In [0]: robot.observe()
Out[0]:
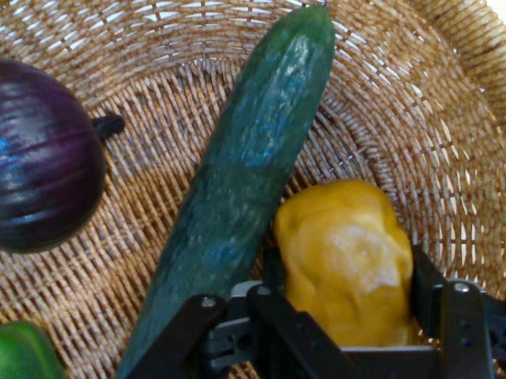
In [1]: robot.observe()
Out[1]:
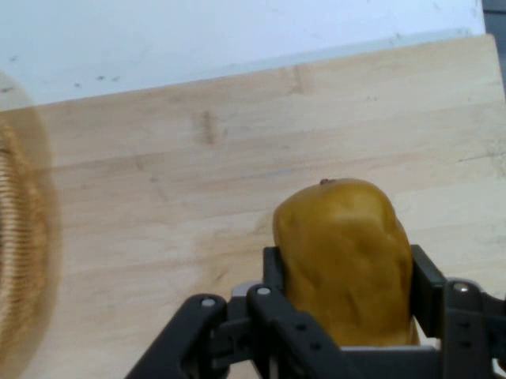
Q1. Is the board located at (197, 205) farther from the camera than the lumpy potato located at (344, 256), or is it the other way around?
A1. Of the board located at (197, 205) and the lumpy potato located at (344, 256), the camera is farther from the board.

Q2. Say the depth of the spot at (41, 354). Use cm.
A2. The range from the camera to the spot at (41, 354) is 31 cm.

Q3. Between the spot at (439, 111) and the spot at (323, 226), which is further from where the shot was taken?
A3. As for the spot at (323, 226) and the spot at (439, 111), the farther away is the spot at (439, 111).

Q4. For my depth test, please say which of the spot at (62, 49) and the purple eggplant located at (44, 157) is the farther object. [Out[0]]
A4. Of the pair the spot at (62, 49) and the purple eggplant located at (44, 157), the one farther out is the spot at (62, 49).

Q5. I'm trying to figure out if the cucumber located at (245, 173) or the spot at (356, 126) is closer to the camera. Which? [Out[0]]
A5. Looking at the cucumber located at (245, 173) and the spot at (356, 126), the camera sits closer to the cucumber located at (245, 173).

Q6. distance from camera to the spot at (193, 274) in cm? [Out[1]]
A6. The spot at (193, 274) is at a depth of 31 cm.

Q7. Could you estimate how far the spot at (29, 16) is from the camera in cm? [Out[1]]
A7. Looking through the camera, the spot at (29, 16) is about 36 cm away.

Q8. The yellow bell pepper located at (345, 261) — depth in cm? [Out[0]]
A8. The distance between the lens and the yellow bell pepper located at (345, 261) is 17 cm.

